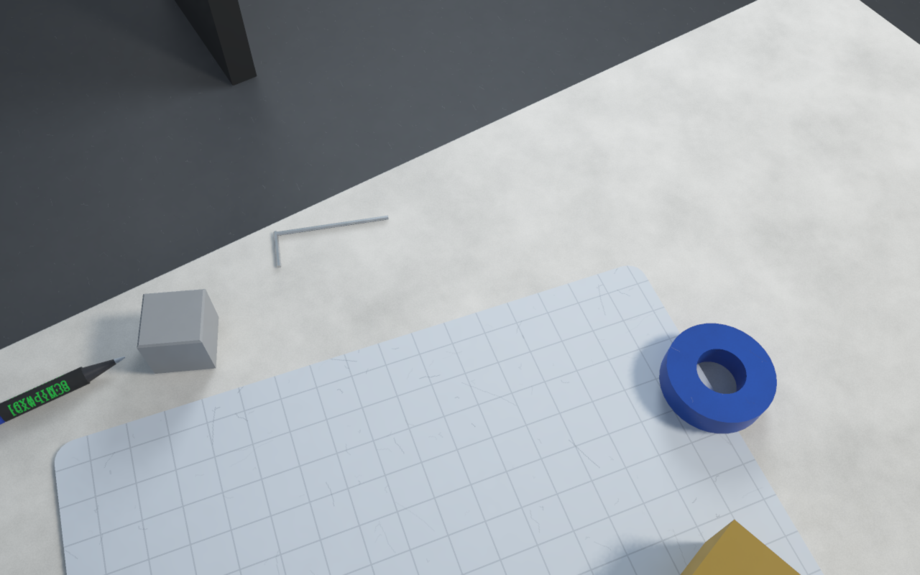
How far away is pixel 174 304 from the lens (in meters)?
0.483

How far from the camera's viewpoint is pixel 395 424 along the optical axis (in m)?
0.485

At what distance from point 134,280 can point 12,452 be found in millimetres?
1101

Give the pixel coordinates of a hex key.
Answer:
[318, 228]

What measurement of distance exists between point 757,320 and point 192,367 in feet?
1.266

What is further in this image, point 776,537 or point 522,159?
point 522,159

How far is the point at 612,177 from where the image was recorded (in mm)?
601

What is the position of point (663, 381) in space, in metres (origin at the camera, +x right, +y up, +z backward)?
(0.133, -0.061, -0.499)

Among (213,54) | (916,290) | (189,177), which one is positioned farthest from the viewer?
(213,54)

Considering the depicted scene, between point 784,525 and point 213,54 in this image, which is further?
point 213,54

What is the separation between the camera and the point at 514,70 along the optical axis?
1.848 meters

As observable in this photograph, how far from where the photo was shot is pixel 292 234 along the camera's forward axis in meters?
0.562

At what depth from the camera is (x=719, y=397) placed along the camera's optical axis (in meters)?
0.481

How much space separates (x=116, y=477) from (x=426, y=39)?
5.293 ft

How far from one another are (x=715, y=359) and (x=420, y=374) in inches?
7.78

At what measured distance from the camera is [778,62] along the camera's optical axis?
0.678 meters

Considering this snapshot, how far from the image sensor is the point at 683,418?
491 mm

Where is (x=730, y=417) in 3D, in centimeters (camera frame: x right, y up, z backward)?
(16.8, -8.1, -47.4)
